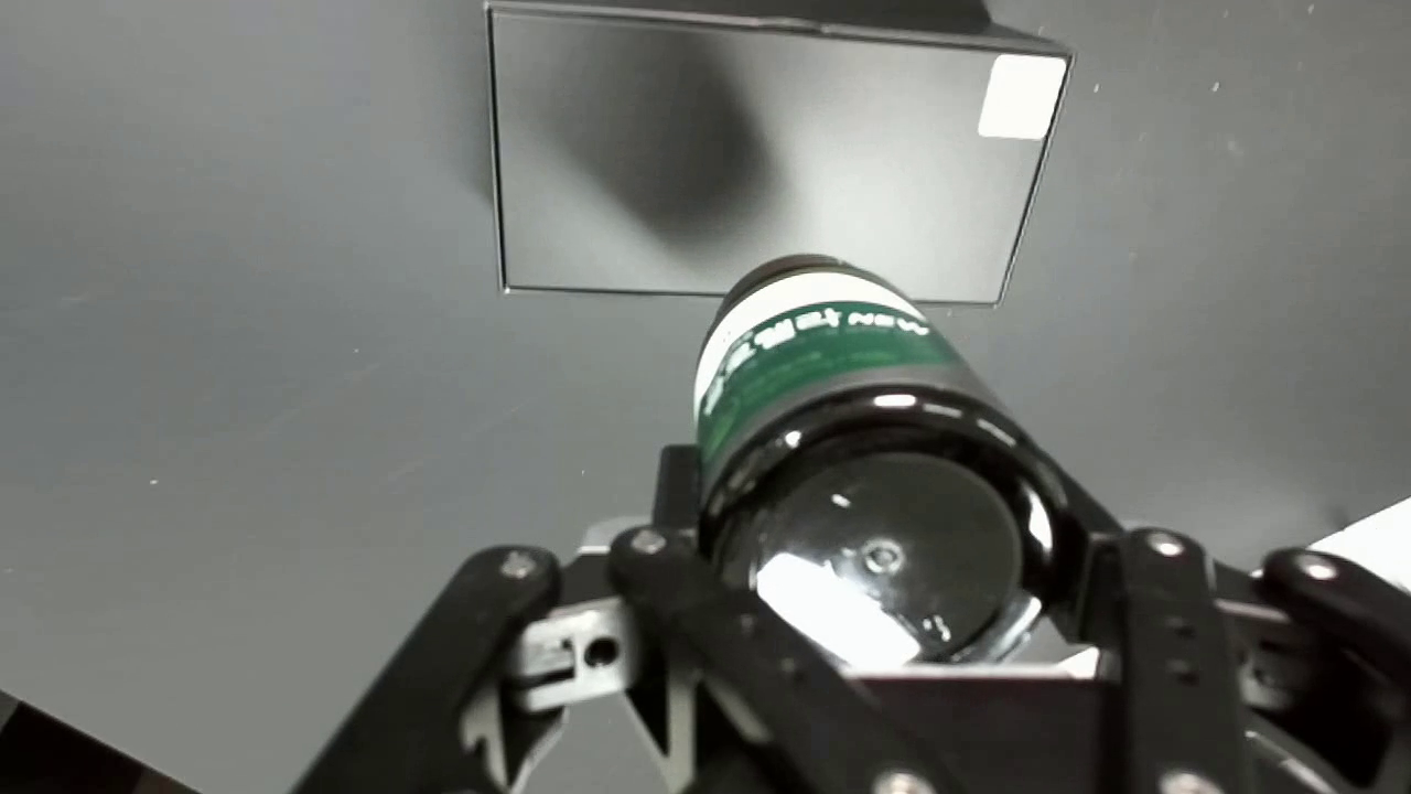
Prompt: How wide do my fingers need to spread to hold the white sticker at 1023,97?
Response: Measured across, the white sticker at 1023,97 comes to 1.1 in.

